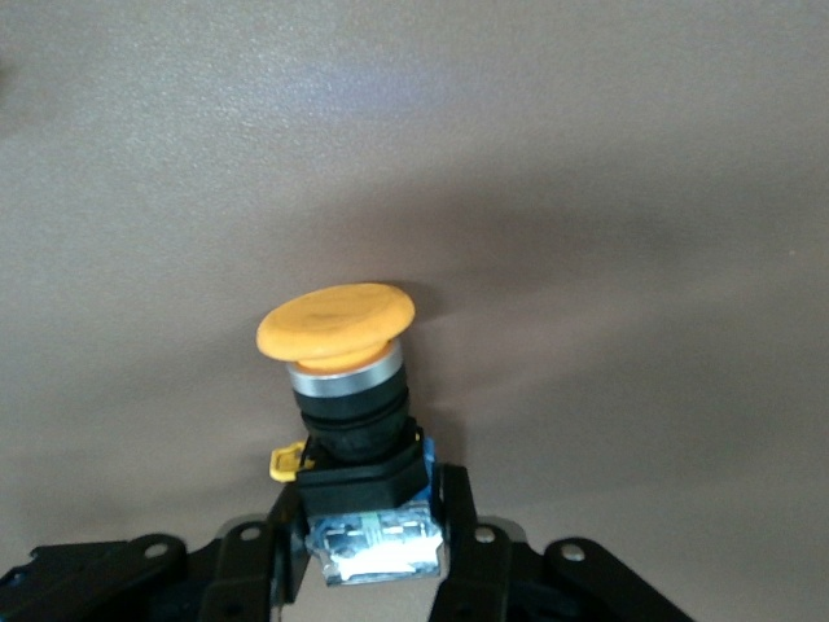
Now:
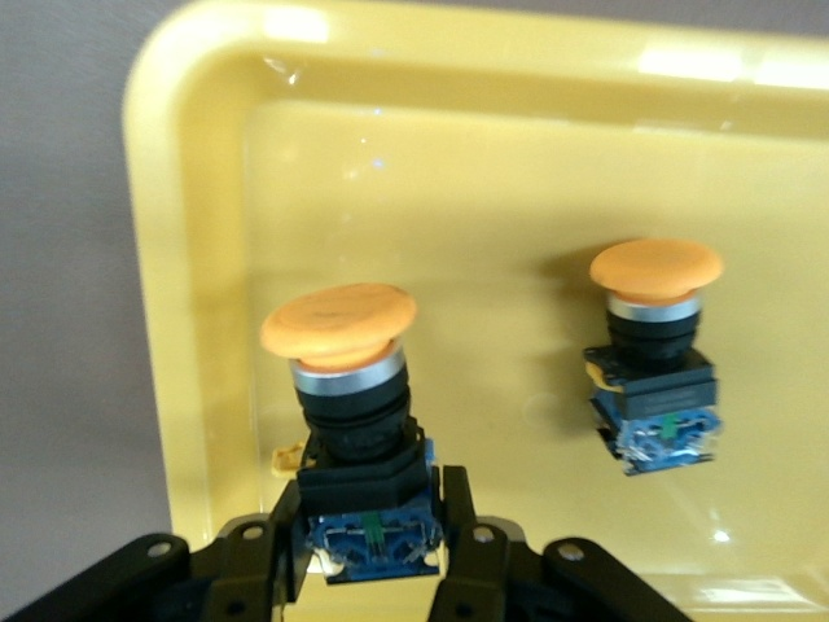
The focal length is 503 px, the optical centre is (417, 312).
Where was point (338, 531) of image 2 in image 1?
moved
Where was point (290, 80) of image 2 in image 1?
out of view
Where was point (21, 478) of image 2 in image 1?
[710, 204]
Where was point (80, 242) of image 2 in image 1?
out of view
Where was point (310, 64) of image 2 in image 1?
out of view
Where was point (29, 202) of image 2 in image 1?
out of view
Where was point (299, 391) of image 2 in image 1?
moved
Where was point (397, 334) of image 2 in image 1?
moved
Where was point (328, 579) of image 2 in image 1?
moved
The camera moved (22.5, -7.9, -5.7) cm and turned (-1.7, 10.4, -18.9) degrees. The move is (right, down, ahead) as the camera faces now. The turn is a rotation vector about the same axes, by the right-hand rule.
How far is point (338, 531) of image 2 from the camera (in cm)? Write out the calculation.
In image 1: it moved, so can't triangulate
Depth ≈ 13.9 cm
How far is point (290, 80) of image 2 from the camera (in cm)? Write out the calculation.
In image 1: out of view, so can't triangulate
Depth ≈ 14.9 cm
